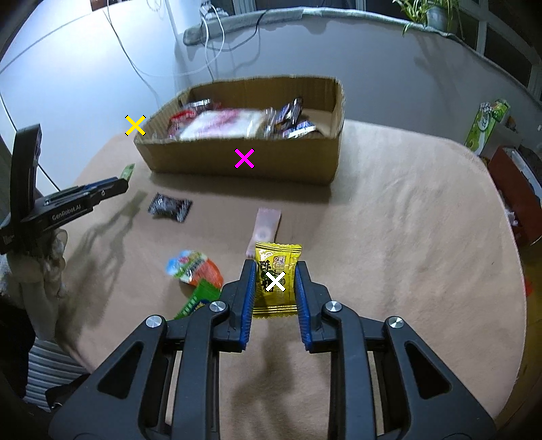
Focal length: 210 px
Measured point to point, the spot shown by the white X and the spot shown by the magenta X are 133 millimeters apart.
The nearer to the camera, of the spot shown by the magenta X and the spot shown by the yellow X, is the spot shown by the magenta X.
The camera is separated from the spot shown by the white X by 111 millimeters.
